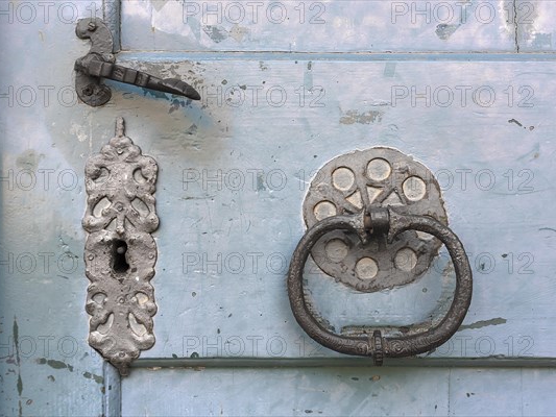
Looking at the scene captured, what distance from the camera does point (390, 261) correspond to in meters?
0.72

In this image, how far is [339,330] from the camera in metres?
0.73

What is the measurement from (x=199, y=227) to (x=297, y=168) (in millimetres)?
133

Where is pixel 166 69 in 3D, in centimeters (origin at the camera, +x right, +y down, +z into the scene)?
(-13, -16, 73)

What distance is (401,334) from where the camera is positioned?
72 centimetres

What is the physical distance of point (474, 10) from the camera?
29.2 inches

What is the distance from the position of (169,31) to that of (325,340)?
399 mm

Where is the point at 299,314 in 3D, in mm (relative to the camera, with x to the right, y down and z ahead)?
(23, 113, 671)

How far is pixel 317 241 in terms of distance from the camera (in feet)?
2.37

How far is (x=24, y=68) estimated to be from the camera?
2.43 ft

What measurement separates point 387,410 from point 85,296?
0.38 meters

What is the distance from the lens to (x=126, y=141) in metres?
0.73

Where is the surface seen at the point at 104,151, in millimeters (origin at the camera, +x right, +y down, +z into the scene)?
(-200, -66, 731)

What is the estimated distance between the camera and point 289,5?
0.75 metres

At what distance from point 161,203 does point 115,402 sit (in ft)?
0.78

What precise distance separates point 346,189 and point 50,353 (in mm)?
393

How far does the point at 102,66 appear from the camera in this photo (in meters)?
0.69

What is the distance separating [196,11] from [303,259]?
319mm
